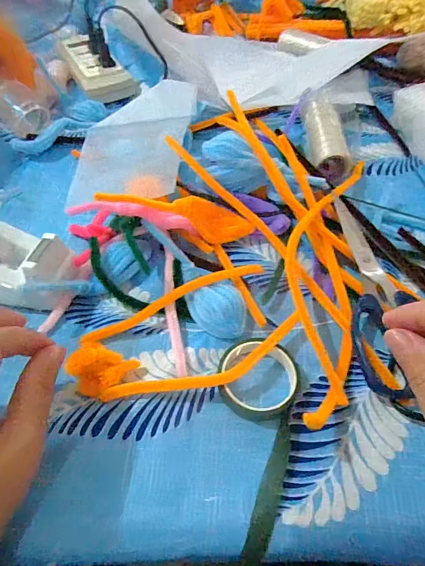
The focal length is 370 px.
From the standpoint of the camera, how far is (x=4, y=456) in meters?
0.17

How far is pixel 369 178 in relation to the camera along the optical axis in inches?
15.10

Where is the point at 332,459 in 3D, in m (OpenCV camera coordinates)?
(0.072, 0.105, 0.218)

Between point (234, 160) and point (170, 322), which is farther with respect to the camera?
point (234, 160)

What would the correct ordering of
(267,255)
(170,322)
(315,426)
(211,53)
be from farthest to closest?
(211,53), (267,255), (170,322), (315,426)

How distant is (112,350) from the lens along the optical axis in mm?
254

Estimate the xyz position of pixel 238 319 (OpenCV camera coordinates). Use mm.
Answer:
(19, 27, 266)

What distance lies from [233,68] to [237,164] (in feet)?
0.86

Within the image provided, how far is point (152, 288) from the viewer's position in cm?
29.7

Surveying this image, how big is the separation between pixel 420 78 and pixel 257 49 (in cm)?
22.4

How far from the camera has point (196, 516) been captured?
0.20 meters

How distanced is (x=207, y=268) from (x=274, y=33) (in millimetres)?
461

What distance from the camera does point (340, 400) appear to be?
22.4cm

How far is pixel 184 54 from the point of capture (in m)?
0.52

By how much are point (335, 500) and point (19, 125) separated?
1.553 feet

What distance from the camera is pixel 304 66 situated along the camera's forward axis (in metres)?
0.48

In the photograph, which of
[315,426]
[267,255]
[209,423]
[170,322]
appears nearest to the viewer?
[315,426]

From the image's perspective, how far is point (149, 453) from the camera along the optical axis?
0.721 feet

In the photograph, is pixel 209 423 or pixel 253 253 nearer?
pixel 209 423

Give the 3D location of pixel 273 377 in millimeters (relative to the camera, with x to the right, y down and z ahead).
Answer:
(42, 65, 250)

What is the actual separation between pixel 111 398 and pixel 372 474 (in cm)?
16.3

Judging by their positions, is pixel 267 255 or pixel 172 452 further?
pixel 267 255

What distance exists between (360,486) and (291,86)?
453 millimetres
